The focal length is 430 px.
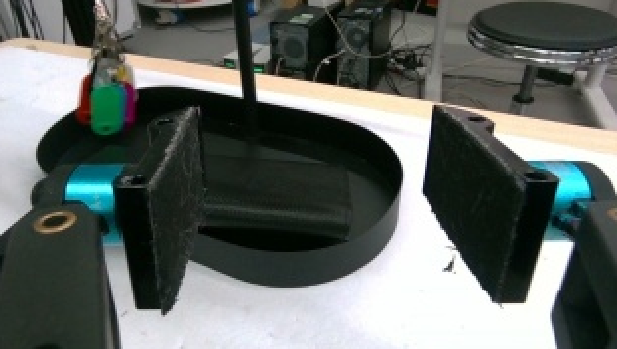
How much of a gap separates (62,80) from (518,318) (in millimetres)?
529

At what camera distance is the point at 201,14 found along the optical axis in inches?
116.99

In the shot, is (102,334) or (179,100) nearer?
(102,334)

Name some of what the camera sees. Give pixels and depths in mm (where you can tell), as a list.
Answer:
- flat black block (278, 195): 249 mm
- tray (377, 213)

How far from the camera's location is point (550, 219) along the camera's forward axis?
0.086 meters

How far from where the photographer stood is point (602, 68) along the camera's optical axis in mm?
1582

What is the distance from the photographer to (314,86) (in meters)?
0.501

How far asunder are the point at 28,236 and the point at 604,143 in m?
0.443

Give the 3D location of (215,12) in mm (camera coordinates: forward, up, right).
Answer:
(2989, 1151, -665)

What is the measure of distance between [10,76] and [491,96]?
66.10 inches

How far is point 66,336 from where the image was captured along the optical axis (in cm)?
5.0

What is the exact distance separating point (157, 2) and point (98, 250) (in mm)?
3094

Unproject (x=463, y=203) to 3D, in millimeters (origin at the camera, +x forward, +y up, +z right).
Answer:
(99, -6, 34)

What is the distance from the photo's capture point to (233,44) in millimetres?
2465

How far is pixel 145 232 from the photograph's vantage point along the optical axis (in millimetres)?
77

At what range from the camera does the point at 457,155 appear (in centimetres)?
10.1

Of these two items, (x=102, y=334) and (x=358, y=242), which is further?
(x=358, y=242)

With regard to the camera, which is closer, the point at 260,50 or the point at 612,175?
the point at 612,175
